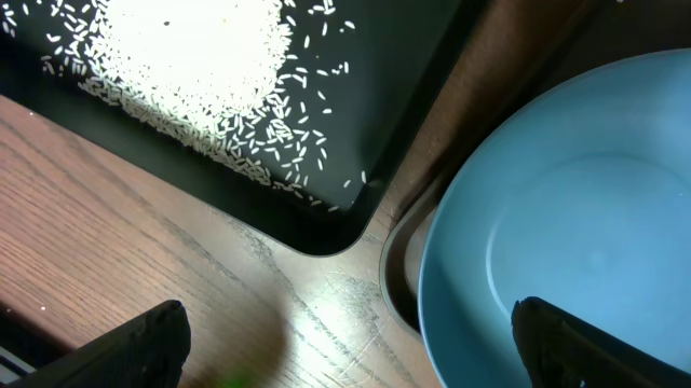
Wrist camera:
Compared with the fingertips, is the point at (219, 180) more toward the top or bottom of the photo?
top
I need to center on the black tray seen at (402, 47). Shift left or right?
right
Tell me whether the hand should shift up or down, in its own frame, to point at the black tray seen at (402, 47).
up
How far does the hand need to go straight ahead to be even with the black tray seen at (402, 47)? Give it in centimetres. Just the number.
12.9
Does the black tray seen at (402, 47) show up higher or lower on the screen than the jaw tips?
higher
